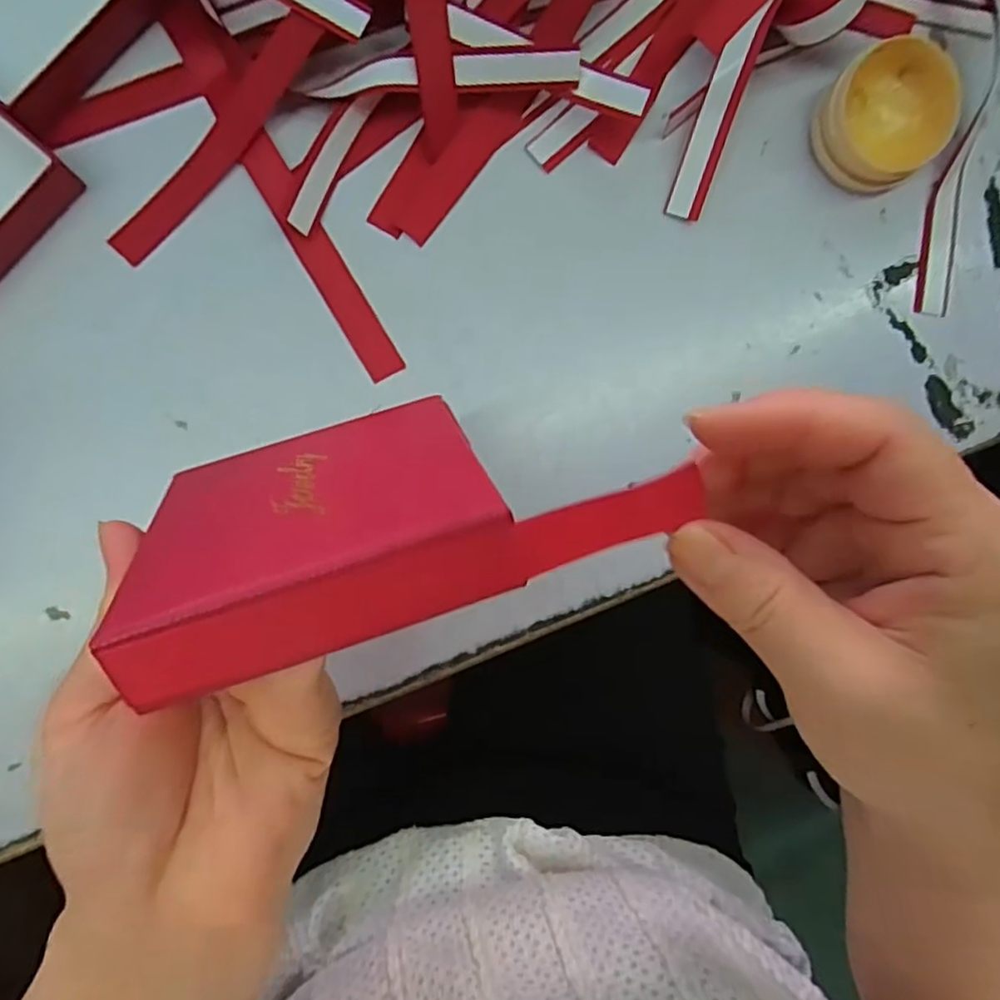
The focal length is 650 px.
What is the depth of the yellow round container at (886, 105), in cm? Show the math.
Edge pixels: (826, 177), (949, 54)
True size: about 7.7 cm
Size in the image = sqrt((949 - 826)^2 + (177 - 54)^2) = 174 px
Depth = focal length * true size / size in the image = 650 * 7.7 / 174 = 28.8 cm
